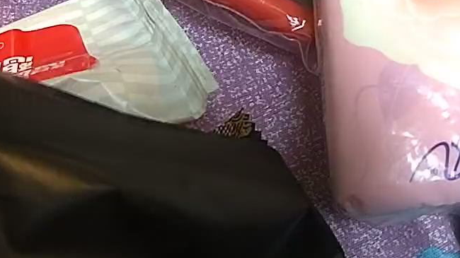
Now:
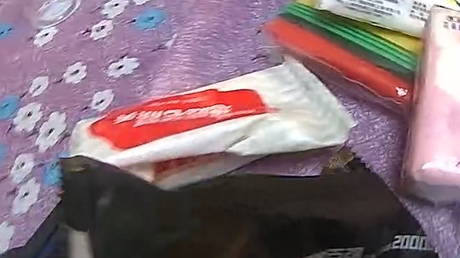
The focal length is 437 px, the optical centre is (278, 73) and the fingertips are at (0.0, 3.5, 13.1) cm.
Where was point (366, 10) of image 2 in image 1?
out of view
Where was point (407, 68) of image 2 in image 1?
out of view
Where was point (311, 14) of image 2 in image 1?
out of view
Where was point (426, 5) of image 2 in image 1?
out of view
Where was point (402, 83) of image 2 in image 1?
[295, 8]
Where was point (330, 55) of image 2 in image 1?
out of view
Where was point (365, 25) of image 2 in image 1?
out of view
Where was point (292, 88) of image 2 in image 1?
[129, 19]
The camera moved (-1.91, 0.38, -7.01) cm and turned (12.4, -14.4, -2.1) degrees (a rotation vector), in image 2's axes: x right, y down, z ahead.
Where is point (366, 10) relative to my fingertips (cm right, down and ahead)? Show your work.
Match in image 1: out of view, so can't triangulate
Depth by eye ≈ 19.9 cm
Right of the camera = (x − centre x) × depth ÷ focal length = (366 − 278) × 19.9 ÷ 437 = 4.0 cm
Down from the camera = (y − centre y) × depth ÷ focal length = (10 − 73) × 19.9 ÷ 437 = -2.9 cm
Offset = (right, down, depth) − fingertips = (4.0, -2.9, 19.9) − (0.0, 3.5, 13.1) = (4.0, -6.4, 6.8) cm
Is that point where the fingertips would close? no
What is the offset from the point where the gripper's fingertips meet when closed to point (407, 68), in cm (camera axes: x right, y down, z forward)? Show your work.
Match in image 1: out of view, so can't triangulate
Depth by eye ≈ 19.4 cm
Right of the camera ≈ 5.9 cm
Down from the camera ≈ -0.2 cm
Offset = (right, down, depth) − fingertips = (5.9, -0.2, 19.4) − (0.0, 3.5, 13.1) = (5.9, -3.7, 6.3) cm
Is that point where the fingertips would close? no
